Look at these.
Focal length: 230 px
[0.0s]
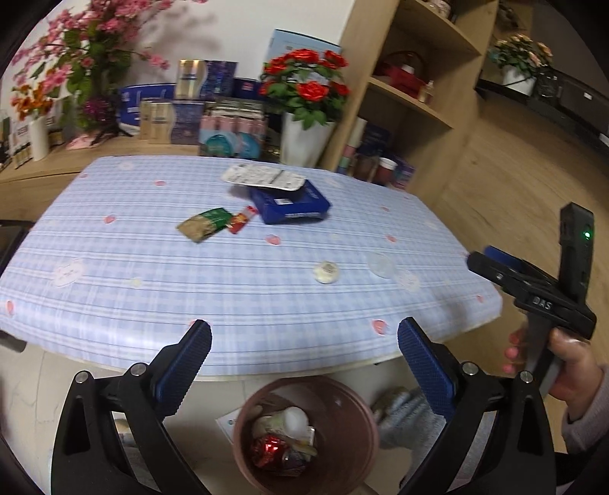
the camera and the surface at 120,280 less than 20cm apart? nope
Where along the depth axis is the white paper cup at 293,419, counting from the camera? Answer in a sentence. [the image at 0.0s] The estimated depth of the white paper cup at 293,419 from the camera is 47.3cm.
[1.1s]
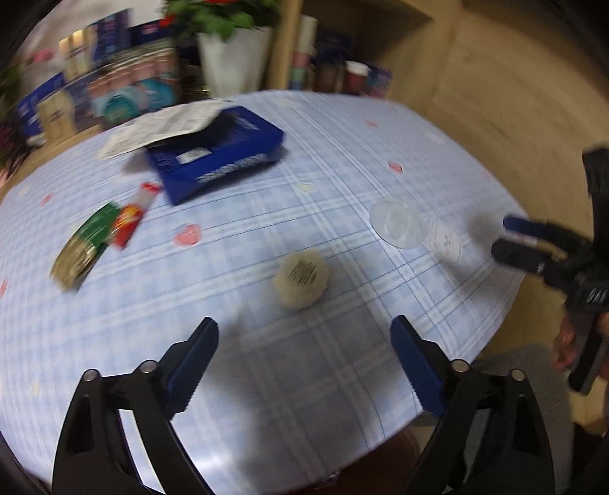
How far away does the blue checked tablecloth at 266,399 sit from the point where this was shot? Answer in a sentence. The z-distance from the camera to the blue checked tablecloth at 266,399 is 13.0cm.
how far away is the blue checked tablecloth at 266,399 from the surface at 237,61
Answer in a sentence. The surface at 237,61 and the blue checked tablecloth at 266,399 are 56.7cm apart.
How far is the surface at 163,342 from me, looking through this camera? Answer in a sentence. The distance from the camera to the surface at 163,342 is 13.9cm.
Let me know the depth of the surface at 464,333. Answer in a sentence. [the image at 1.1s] The depth of the surface at 464,333 is 17.7cm.
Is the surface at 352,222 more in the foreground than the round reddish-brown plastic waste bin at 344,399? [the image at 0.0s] nope
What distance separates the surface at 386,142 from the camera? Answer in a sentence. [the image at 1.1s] The camera sees the surface at 386,142 at a depth of 36.5cm.
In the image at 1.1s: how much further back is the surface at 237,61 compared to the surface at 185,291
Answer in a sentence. Depth-wise, the surface at 237,61 exceeds the surface at 185,291 by 19.7cm.
